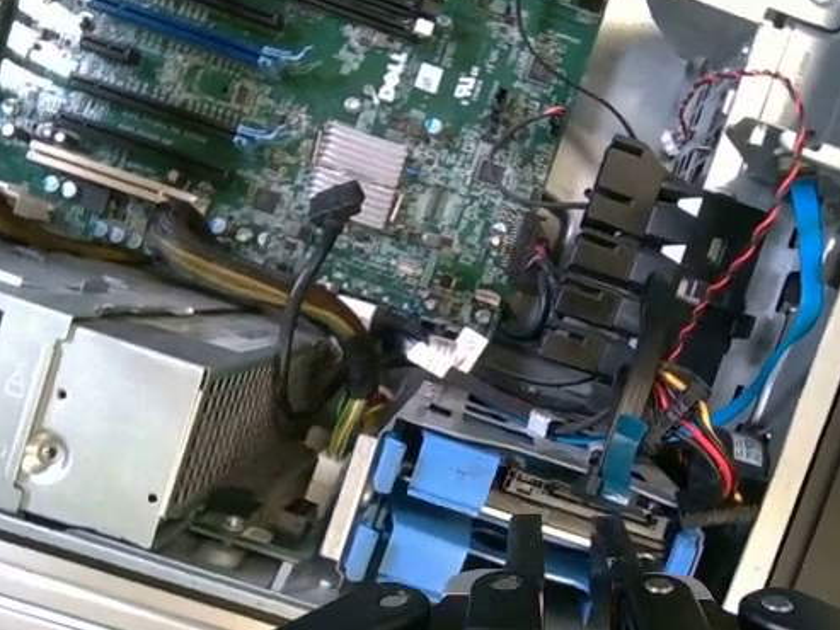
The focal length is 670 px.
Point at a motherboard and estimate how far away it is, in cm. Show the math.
Pixel: (234, 75)
Endpoints: (12, 13), (556, 149)
Size in pixels = √((556 − 12)² + (149 − 13)²) = 561 px
Actual size ≈ 28.8 cm
Depth = focal length × actual size / size in pixels = 670 × 28.8 / 561 = 34.4 cm
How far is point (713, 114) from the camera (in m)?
0.302
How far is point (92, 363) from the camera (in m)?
0.209
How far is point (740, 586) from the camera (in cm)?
21.9
